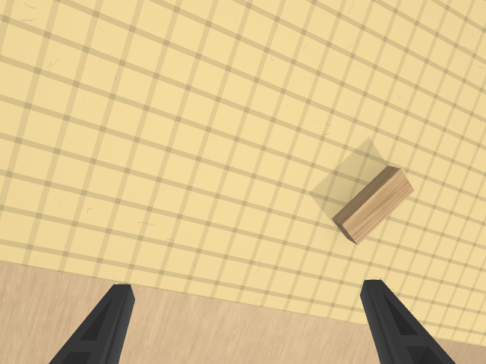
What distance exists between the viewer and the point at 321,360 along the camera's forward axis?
1.469 meters

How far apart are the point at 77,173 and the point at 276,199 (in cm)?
10.7

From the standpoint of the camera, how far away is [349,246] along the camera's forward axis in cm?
23.3

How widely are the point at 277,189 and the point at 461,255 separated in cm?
15.6

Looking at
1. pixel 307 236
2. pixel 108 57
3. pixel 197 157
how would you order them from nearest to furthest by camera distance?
pixel 108 57, pixel 197 157, pixel 307 236

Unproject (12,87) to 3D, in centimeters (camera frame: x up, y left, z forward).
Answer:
(4.2, 10.2, 16.2)

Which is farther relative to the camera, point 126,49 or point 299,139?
point 299,139

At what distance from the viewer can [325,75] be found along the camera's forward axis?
204 millimetres

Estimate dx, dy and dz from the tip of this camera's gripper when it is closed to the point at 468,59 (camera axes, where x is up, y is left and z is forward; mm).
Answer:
(110, -141, 121)

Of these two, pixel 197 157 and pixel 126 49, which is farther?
pixel 197 157

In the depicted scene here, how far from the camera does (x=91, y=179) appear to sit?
0.588 feet

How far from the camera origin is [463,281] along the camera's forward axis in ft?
0.884

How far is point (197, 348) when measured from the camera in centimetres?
129.3

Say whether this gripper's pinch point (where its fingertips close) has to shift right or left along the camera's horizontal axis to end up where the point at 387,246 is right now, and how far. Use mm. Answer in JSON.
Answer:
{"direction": "right", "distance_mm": 95}

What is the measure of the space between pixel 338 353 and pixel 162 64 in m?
1.574

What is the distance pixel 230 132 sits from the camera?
0.195 meters

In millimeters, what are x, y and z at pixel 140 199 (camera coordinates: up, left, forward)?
(-9, 53, 188)

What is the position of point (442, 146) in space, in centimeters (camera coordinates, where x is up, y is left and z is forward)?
(2.3, -13.1, 23.9)

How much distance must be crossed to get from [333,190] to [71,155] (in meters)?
0.146

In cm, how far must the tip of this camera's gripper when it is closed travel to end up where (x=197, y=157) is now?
9.8

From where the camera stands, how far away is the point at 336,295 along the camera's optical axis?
0.780 ft

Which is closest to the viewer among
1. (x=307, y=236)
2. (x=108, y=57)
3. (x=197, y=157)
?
(x=108, y=57)

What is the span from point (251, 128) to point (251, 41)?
0.147 feet

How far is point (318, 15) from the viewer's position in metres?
0.196

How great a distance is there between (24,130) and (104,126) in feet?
0.114

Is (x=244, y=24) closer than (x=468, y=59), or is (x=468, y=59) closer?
(x=244, y=24)
